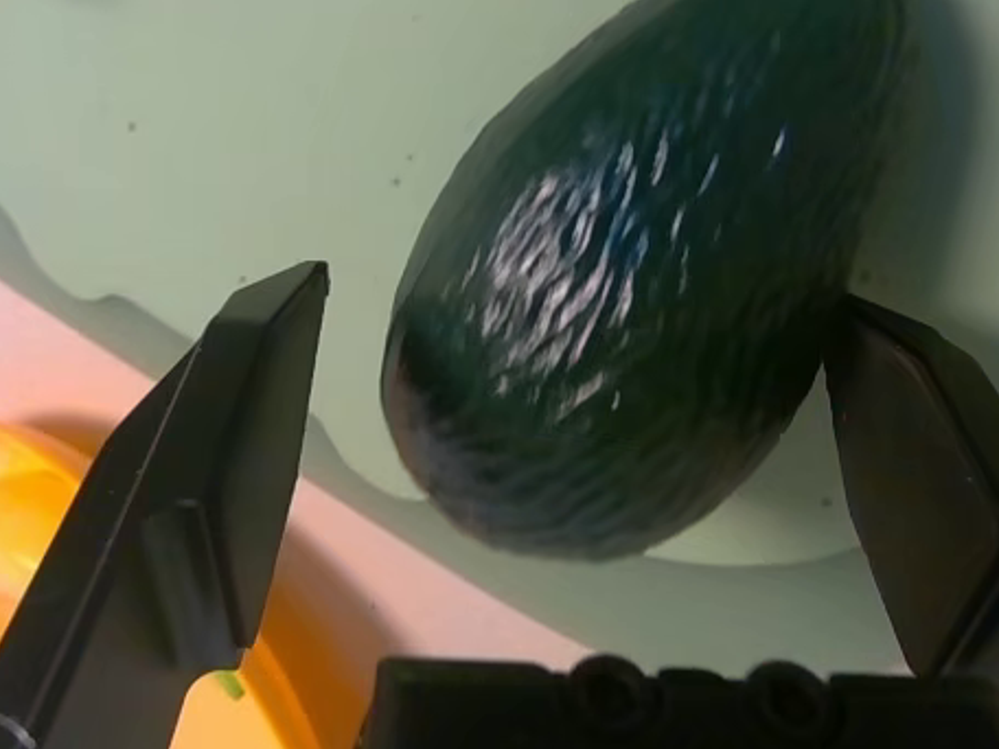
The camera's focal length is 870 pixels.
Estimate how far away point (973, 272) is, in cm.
11.6
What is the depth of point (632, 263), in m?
0.088
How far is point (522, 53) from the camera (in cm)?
14.0
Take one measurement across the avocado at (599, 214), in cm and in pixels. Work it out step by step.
Physical span ≈ 4.7 cm
Edge pixels: (456, 166), (840, 297)
Span in the image = sqrt((840 - 456)^2 + (297 - 166)^2) = 406 px
